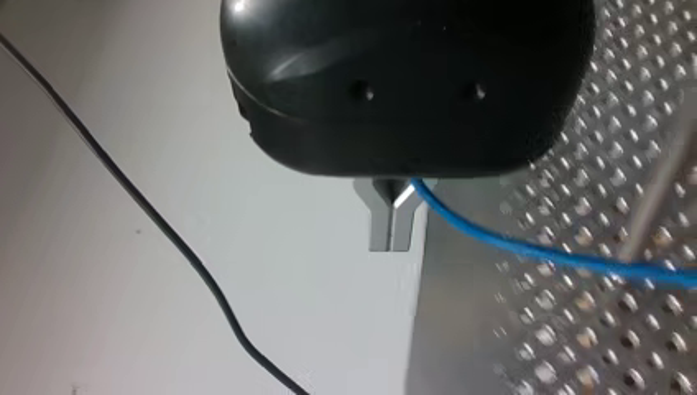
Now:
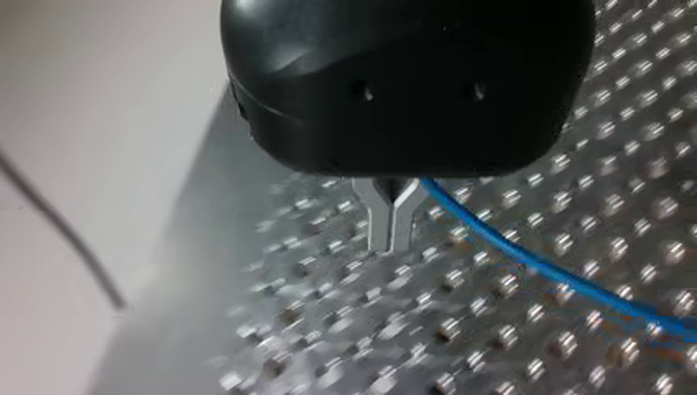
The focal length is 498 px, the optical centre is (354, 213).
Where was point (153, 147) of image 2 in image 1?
[372, 318]
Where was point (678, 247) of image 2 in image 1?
out of view
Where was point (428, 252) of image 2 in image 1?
out of view
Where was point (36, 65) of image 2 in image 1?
[237, 222]
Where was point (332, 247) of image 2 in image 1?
out of view
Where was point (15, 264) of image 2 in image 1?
out of view
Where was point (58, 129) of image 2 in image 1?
[279, 296]
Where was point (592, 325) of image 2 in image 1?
out of view
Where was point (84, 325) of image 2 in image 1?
out of view
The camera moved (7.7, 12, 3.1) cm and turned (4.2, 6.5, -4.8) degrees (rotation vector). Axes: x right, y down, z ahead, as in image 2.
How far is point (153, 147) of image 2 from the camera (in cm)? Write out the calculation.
Match in image 1: (372, 318)
Lens distortion: small
Corrected for the turn = (372, 318) rotated by (-4.2, -6.5, 4.8) degrees = (305, 356)
Parallax in y = 356 - 147 = 209 px
Pixels from centre = 356 - 213 = 143 px
Depth = (focal length * move down - pixels from centre * move ahead) / parallax = (498 * 12 - 143 * 3.1) / 209 = (5976 - 443.3) / 209 = 5532.7 / 209 = 26.5 cm
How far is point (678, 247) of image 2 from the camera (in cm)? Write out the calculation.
Match in image 1: out of view, so can't triangulate
Depth: about 19.2 cm
